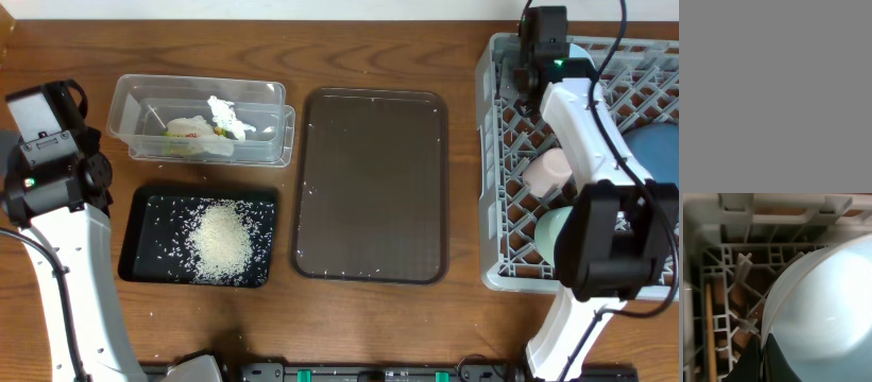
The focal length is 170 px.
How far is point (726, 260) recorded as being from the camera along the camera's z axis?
0.684 feet

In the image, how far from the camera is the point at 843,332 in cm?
16.1

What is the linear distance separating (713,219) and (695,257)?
0.151 feet

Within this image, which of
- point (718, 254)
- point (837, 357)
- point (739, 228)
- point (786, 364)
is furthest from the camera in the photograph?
point (718, 254)

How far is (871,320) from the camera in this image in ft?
0.53

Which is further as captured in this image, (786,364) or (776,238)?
(776,238)

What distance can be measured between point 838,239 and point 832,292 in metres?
0.11

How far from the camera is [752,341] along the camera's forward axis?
0.08 m

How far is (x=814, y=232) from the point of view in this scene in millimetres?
218

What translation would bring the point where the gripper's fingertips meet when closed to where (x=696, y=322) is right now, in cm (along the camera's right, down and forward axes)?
(-7.7, 0.4, 8.2)

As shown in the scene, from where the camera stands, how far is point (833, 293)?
0.15 metres

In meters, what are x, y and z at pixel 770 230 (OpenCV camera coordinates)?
(-0.009, -0.067, 0.199)

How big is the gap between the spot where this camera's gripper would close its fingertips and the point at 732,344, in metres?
0.13

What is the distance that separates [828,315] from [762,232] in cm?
11.9

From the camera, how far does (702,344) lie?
18.0 cm

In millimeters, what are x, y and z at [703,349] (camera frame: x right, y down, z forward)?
(-83, 69, 181)

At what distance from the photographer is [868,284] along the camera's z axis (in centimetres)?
15.4

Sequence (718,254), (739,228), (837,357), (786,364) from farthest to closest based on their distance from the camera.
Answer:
1. (718,254)
2. (739,228)
3. (837,357)
4. (786,364)

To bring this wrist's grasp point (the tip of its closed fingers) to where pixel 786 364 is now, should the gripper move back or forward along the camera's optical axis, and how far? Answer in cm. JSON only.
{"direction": "back", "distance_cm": 2.9}

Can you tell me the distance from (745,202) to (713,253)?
8.2 cm

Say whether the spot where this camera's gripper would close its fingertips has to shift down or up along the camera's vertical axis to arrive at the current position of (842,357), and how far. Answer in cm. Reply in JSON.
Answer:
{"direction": "down", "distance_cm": 2.9}

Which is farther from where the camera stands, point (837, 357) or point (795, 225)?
point (795, 225)

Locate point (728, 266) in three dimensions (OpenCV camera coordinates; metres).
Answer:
(-0.060, -0.026, 0.204)

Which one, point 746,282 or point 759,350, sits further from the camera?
point 746,282

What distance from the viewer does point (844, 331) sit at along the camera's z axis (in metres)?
0.16

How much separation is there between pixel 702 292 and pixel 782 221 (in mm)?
121

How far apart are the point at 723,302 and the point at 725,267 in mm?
44
